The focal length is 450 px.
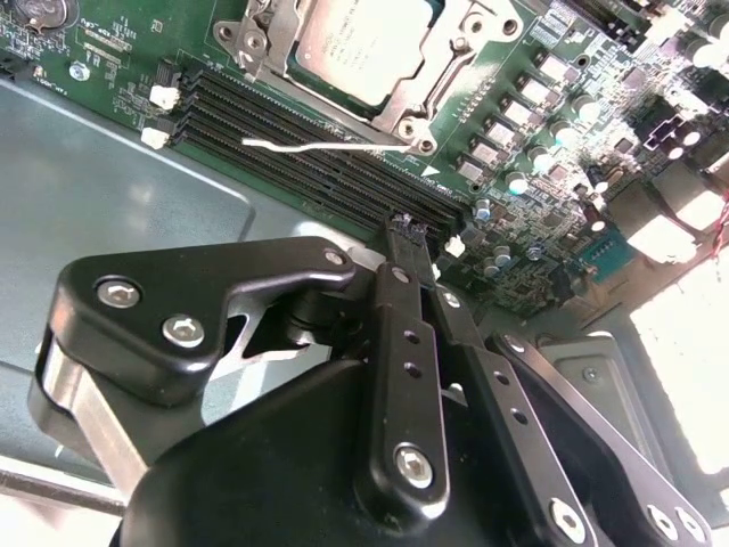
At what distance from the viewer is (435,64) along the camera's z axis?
0.564 ft

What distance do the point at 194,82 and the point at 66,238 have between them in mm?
79

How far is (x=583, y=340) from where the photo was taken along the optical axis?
0.690 ft

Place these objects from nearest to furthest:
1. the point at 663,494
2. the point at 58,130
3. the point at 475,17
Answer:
the point at 663,494 → the point at 475,17 → the point at 58,130

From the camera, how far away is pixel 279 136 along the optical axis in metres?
0.202

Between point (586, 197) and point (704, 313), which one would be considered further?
point (586, 197)

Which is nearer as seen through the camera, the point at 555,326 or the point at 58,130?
the point at 58,130

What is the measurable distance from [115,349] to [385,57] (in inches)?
5.77

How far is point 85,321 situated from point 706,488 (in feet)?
0.628

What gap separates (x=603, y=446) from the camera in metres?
0.091

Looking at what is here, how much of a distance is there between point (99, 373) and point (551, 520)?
70 mm

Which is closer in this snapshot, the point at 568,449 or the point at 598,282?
the point at 568,449

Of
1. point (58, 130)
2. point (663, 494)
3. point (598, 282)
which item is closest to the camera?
point (663, 494)

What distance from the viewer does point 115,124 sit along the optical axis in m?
0.207

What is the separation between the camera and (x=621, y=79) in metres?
0.175

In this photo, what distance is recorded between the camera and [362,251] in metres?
0.132

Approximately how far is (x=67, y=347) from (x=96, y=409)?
1.1 centimetres

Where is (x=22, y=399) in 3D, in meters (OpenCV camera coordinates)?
(-0.092, 0.035, 0.120)

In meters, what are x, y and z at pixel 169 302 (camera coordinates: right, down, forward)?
(-0.033, 0.005, 0.076)

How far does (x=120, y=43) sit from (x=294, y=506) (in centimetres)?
19.8

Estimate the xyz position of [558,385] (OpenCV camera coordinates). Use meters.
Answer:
(0.046, 0.027, 0.106)

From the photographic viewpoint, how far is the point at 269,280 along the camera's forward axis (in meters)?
0.095

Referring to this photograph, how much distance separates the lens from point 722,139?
181 millimetres
